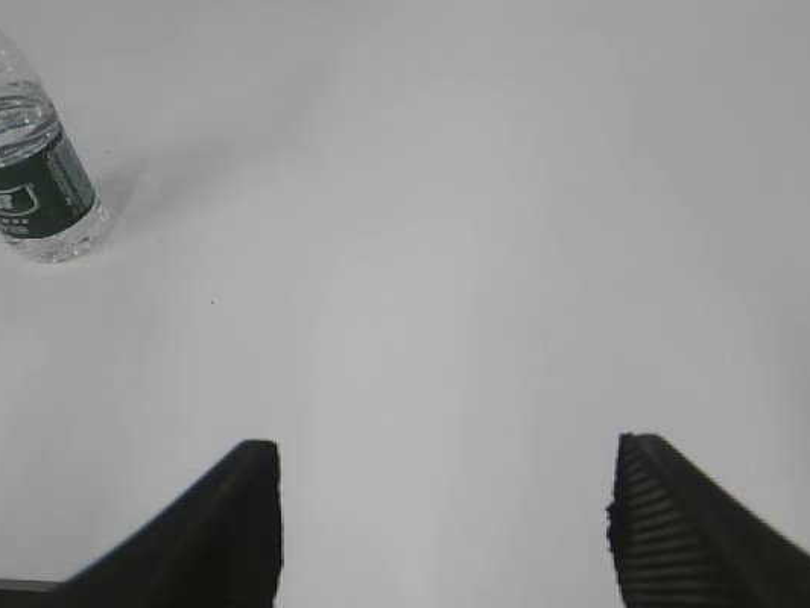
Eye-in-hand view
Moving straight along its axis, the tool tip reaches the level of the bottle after 295 millimetres.
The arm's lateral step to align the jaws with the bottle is 213 millimetres left.
